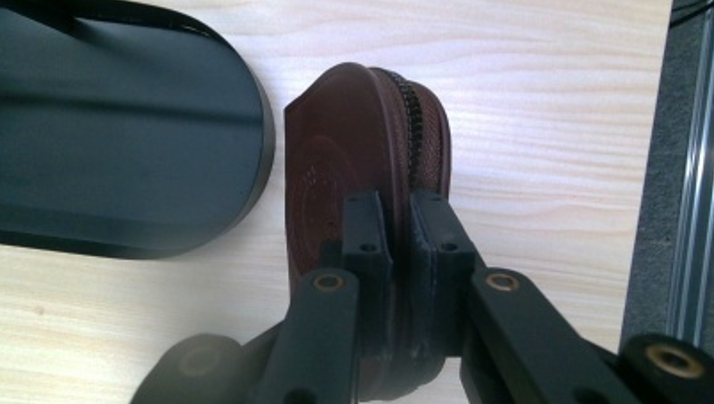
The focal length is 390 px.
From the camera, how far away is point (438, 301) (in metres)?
0.077

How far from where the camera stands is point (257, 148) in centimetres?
25.4

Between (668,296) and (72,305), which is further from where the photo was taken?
(668,296)

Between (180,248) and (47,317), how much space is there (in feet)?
0.354

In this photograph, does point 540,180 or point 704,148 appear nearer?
point 540,180

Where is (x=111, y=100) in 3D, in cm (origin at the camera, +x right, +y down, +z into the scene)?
(-16.2, -6.7, 25.3)

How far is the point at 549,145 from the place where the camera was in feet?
0.840

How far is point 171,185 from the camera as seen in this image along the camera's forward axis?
10.09 inches

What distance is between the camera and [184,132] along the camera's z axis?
0.254 meters

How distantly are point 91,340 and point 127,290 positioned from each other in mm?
43

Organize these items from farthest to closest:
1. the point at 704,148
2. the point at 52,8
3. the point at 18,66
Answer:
the point at 704,148, the point at 18,66, the point at 52,8

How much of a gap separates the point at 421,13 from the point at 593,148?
0.146 m

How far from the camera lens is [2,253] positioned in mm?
261

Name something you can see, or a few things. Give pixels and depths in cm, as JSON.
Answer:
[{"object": "round dark-brown zippered pouch", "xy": [364, 152], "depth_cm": 11.7}, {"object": "metal rail", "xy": [691, 205], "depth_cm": 88.9}]

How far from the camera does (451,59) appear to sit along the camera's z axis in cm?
25.3

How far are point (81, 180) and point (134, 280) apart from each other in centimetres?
7.5

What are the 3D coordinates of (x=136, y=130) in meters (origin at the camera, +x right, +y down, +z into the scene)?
(-0.146, -0.047, 0.254)

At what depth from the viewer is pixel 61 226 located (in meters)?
0.258
